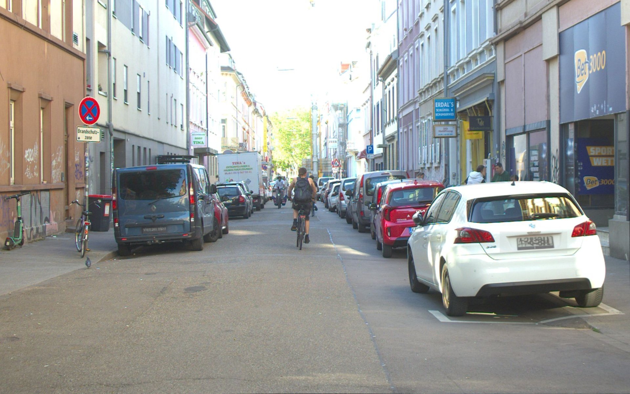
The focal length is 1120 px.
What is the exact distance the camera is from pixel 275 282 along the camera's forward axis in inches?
633

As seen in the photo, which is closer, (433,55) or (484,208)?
(484,208)

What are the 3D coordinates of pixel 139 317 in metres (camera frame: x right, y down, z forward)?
(-1.91, 1.36, 12.41)

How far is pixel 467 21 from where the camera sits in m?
38.2

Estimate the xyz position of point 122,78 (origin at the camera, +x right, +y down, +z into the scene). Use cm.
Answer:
(-650, -388, 3836)

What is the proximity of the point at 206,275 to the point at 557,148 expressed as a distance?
33.1 ft

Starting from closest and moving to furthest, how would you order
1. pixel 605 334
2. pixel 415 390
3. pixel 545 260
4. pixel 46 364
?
pixel 415 390 < pixel 46 364 < pixel 605 334 < pixel 545 260

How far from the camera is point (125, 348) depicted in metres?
10.2

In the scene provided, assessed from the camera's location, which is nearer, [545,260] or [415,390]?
[415,390]

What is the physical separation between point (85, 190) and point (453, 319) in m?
21.2

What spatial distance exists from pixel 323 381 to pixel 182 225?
52.5 ft

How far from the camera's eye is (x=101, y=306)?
528 inches

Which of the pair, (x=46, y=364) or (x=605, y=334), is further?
(x=605, y=334)

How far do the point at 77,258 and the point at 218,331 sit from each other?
11.3 m

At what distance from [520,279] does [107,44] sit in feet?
84.5

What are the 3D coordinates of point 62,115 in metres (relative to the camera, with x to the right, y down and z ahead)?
(-6.49, -1.99, 29.16)

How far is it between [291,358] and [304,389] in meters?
1.38

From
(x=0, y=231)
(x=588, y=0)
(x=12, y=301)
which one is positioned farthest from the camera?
(x=0, y=231)

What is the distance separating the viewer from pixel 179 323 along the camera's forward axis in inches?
463

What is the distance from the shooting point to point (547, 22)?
24.9m

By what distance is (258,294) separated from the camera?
47.6 ft

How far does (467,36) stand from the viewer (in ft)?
126

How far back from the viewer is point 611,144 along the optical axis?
2203 centimetres
